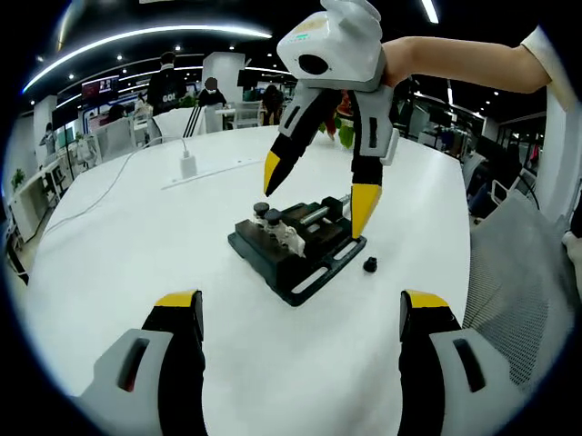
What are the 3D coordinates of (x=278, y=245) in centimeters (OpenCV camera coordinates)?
(-2.0, 3.5, 19.1)

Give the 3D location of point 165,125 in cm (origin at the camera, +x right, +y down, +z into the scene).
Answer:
(-73.4, -47.4, 80.2)

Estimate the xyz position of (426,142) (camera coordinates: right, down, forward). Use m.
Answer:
(3.050, -1.660, 3.666)

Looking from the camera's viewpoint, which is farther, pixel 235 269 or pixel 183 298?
pixel 235 269

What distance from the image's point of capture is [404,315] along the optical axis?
84 mm

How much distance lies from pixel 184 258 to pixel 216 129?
42.55 inches

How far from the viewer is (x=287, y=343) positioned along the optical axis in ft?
0.471

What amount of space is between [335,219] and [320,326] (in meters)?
0.156

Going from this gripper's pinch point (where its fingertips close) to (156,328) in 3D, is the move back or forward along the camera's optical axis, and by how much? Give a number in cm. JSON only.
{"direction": "back", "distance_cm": 6.6}

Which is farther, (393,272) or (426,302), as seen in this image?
(393,272)

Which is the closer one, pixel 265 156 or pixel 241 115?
pixel 265 156

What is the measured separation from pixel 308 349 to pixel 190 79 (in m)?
6.393

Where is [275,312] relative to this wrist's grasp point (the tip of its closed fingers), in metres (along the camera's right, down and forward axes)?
(-0.026, 0.042, 0.057)

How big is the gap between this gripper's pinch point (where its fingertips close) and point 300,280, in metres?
0.093

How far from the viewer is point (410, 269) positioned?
0.749 ft

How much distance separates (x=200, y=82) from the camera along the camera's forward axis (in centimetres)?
415.2

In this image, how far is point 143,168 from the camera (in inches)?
18.85

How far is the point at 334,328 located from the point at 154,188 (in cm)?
46.8

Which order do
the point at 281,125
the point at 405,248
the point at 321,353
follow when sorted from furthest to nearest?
the point at 405,248, the point at 281,125, the point at 321,353

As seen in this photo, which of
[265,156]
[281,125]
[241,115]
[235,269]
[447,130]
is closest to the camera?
[281,125]

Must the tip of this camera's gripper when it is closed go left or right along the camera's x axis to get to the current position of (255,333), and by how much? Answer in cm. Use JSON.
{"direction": "left", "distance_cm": 4.3}

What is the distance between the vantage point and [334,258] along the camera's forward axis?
0.234 meters

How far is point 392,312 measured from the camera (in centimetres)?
17.2

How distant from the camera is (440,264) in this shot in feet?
0.766

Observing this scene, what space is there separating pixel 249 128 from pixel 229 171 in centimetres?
74.2

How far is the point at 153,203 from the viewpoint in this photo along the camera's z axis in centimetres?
31.4

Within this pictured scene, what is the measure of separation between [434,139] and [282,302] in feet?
16.547
